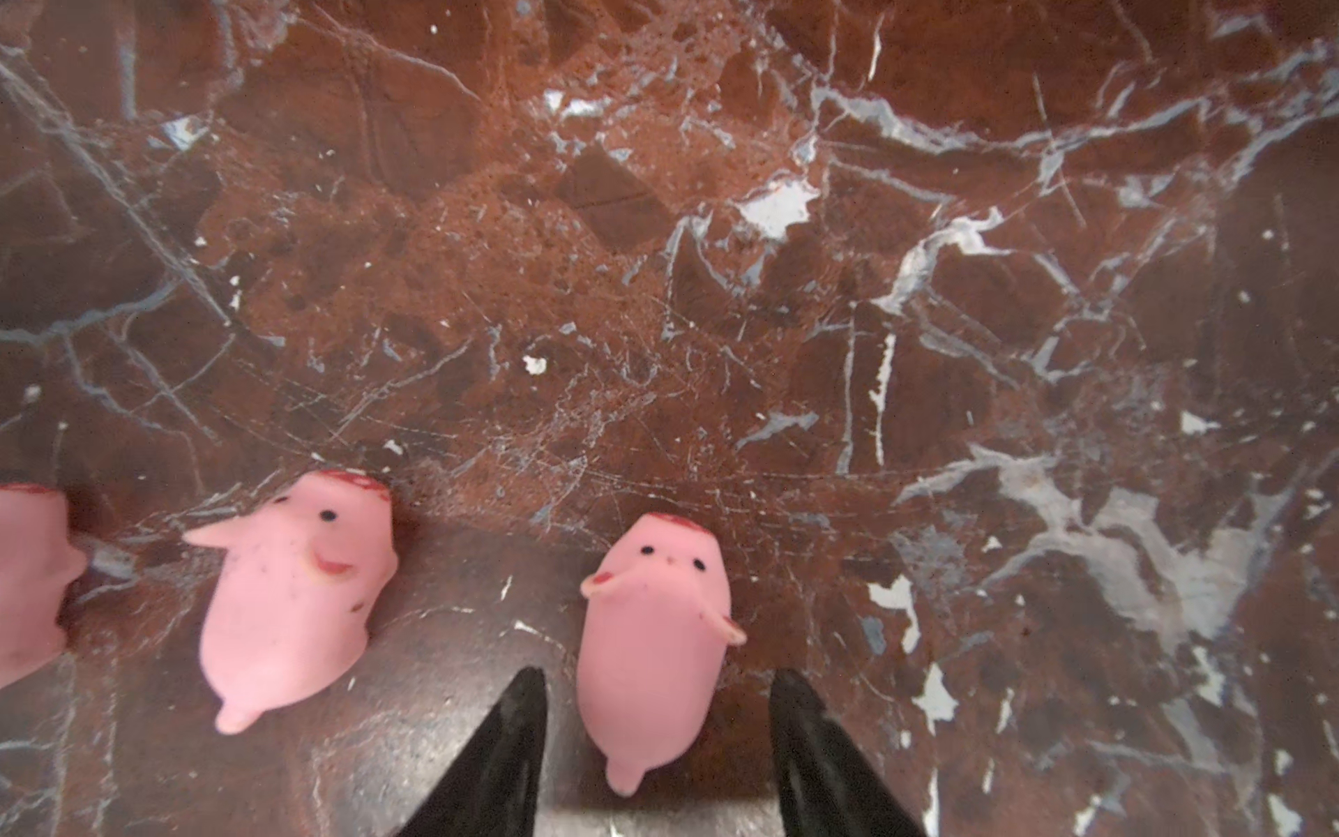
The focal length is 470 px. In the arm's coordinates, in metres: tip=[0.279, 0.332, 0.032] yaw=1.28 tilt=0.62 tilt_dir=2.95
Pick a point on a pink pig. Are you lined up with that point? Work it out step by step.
Pink pig: at (309, 565)
Going straight down, the gripper lands at: (646, 691)
Error right in the image ≈ -0.068 m
Error up in the image ≈ 0.025 m
Image right, in the arm's axes = (cos(yaw), sin(yaw)) = (cos(1.28), sin(1.28)) = (0.287, 0.958)
Image up, in the arm's axes = (-sin(yaw), cos(yaw)) = (-0.958, 0.287)
Move = error right * image right + error up * image up = -0.068 * (0.287, 0.958) + 0.025 * (-0.958, 0.287) = (-0.043, -0.058) m
Target = tip + move = (0.279, 0.332) + (-0.043, -0.058) = (0.236, 0.274) m
Length of the move = sqrt((-0.043)^2 + (-0.058)^2) = 0.072 m
Lined up (within 0.02 m)? 0.072 >= 0.02, so no
